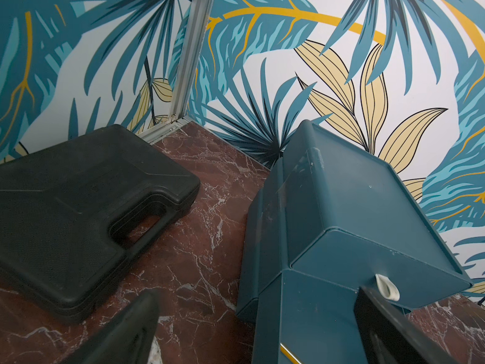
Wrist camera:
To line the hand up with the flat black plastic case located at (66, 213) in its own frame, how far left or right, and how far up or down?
Left by 221 mm; down by 53 mm.

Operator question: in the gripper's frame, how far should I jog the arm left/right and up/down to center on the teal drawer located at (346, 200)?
Right by 94 mm; down by 29 mm.

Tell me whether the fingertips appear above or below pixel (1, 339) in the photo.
Above.

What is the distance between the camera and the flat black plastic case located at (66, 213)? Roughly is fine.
About 240 mm.

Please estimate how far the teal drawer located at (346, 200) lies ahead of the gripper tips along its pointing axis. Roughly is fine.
About 124 mm.

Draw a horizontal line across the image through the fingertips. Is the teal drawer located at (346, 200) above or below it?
Above.

